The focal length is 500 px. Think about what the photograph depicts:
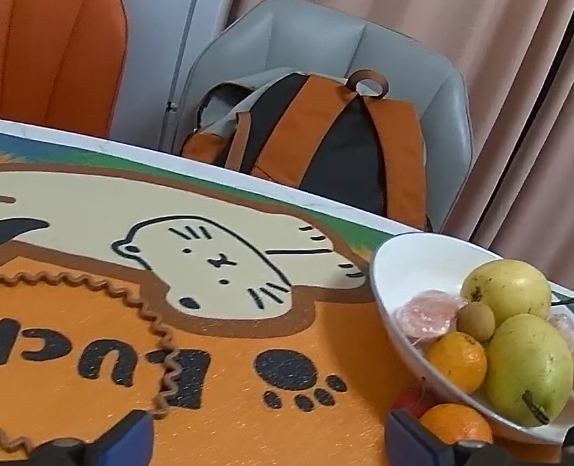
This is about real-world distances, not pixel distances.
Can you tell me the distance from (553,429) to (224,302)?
0.752ft

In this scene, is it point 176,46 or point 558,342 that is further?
point 176,46

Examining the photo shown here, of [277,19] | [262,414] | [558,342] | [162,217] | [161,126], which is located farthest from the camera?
[161,126]

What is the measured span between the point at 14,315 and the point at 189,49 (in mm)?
838

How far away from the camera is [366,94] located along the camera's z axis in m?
0.743

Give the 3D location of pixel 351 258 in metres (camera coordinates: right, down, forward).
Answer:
(0.052, 0.020, 0.397)

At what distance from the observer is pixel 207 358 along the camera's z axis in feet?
0.848

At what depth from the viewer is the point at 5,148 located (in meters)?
0.388

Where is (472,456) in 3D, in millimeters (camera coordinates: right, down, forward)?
(39, 45, 91)

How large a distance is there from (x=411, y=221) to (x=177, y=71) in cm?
58.6

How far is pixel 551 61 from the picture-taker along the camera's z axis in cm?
132.9

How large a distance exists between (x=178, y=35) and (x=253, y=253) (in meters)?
0.744

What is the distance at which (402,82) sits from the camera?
795 millimetres

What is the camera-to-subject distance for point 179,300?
29.0 cm

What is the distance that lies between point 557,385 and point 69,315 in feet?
0.911

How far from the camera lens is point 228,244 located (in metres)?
0.360

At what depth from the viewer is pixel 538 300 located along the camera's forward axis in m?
0.321

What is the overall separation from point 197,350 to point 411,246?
0.602 feet

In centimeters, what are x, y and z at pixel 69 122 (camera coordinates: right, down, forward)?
(-40.6, -21.8, 86.6)

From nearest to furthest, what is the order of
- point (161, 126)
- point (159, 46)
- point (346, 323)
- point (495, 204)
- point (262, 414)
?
1. point (262, 414)
2. point (346, 323)
3. point (159, 46)
4. point (161, 126)
5. point (495, 204)

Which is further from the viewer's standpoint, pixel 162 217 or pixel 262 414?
pixel 162 217

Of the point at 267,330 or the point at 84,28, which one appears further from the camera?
the point at 84,28

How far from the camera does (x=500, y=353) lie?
26.7cm
